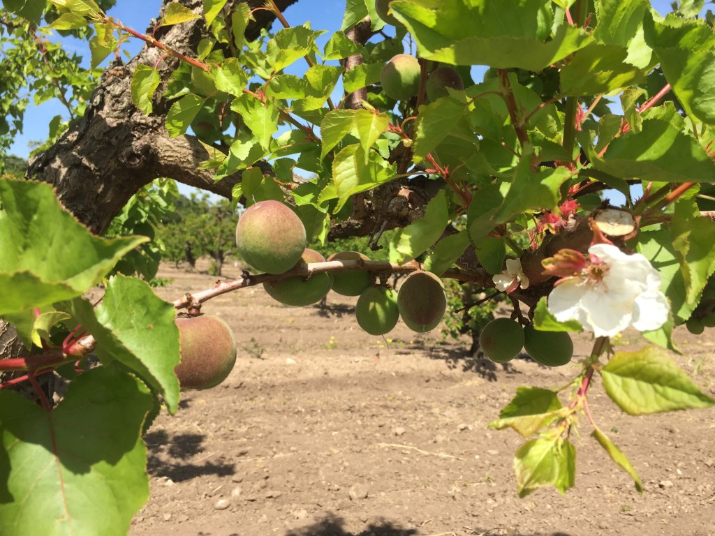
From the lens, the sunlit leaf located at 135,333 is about 327 millimeters away.
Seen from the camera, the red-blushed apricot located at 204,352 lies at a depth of 396 millimeters.
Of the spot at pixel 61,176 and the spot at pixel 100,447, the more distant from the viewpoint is the spot at pixel 61,176.
